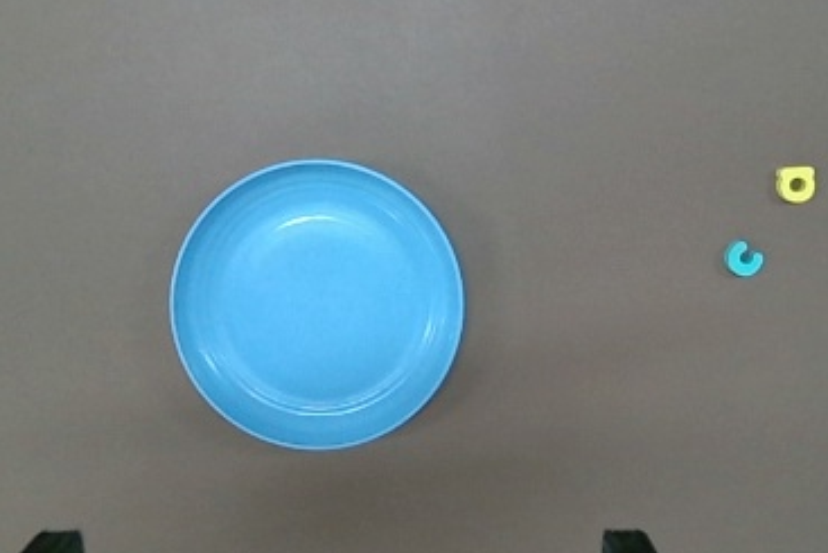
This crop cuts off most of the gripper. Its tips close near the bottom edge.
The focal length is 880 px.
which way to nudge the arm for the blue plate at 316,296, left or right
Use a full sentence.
Relative to my fingers, the blue plate at 316,296 is on my left.

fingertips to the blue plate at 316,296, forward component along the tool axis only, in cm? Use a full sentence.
Along where the gripper points, the separation between its tips and the blue plate at 316,296 is 44.3 cm.

